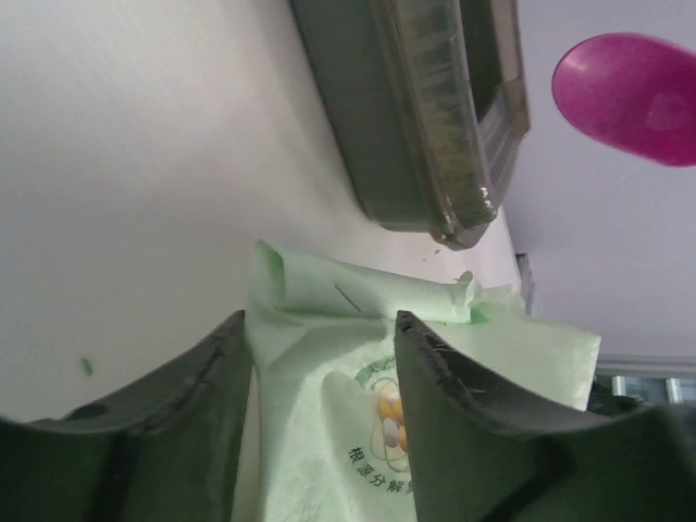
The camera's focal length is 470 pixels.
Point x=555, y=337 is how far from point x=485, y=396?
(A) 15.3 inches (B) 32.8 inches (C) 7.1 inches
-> C
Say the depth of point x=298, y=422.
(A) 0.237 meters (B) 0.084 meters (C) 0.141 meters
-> C
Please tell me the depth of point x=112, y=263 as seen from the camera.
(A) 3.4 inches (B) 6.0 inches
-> B
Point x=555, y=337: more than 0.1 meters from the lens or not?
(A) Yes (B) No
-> A
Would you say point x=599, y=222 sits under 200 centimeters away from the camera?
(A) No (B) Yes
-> B
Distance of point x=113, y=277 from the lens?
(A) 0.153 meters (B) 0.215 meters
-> A
